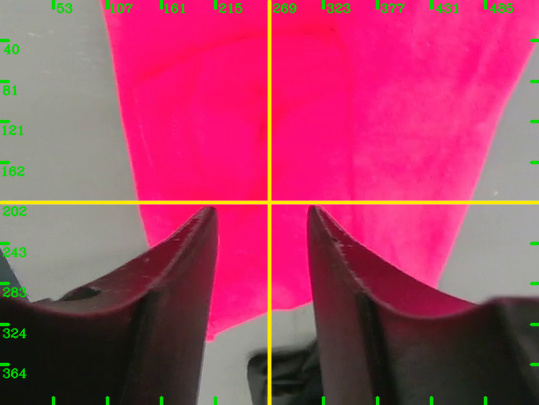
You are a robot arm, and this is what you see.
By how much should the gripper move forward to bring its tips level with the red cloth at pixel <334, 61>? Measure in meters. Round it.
0.08
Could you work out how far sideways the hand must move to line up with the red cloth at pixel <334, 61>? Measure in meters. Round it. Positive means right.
0.03
